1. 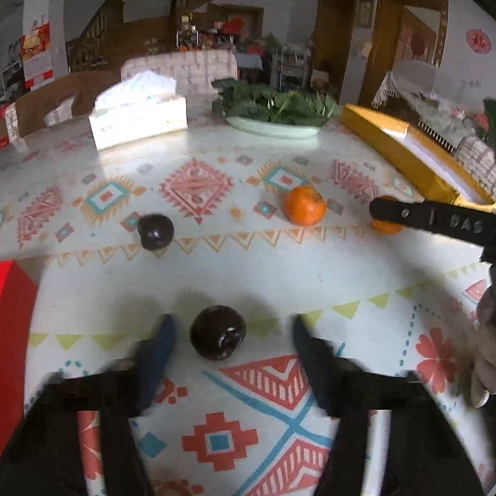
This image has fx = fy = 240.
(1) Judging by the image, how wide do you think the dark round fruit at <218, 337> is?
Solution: 2.5 cm
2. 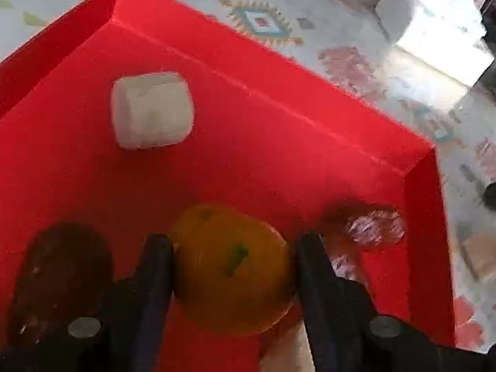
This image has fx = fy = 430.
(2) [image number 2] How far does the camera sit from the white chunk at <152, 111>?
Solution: 18.5 cm
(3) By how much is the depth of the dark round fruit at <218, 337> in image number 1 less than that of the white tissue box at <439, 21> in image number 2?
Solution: 32.5 cm
